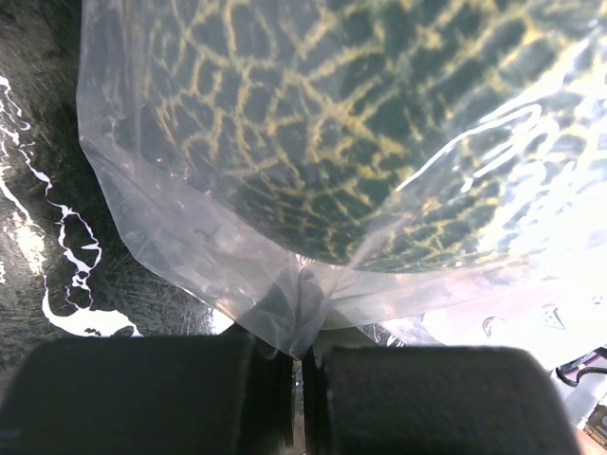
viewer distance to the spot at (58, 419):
30 millimeters.
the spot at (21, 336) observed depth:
135 millimeters.
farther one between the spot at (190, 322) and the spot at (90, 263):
The spot at (190, 322).
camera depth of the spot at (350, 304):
94 millimeters.
